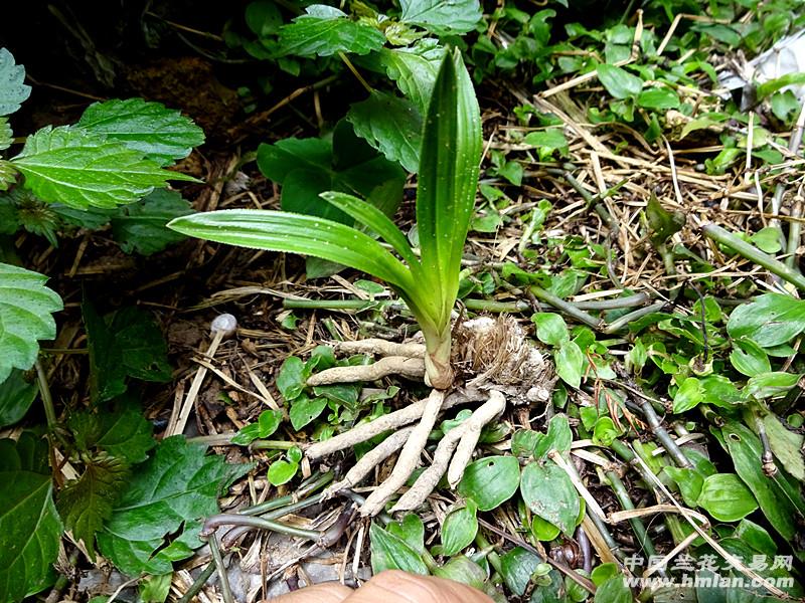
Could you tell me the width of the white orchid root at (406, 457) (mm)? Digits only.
7
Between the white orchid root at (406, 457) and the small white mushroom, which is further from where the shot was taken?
small white mushroom
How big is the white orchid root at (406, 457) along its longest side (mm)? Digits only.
45
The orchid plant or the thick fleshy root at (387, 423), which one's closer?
orchid plant
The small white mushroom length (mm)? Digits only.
54
